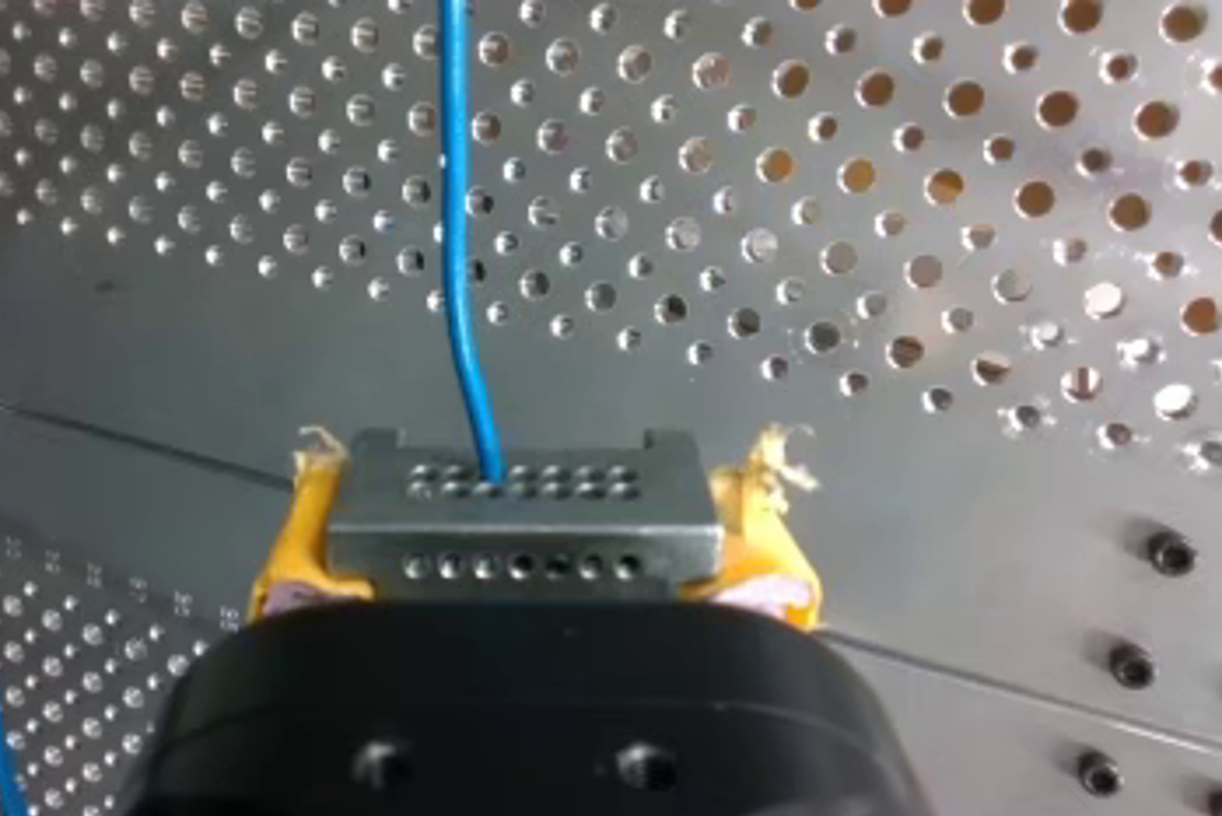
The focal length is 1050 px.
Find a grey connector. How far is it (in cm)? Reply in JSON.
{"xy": [523, 502], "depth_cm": 11.9}
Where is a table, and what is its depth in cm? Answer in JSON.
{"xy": [919, 264], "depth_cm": 25.7}
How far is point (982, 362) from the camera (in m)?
0.256
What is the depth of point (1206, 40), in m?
0.224
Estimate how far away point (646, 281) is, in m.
0.283
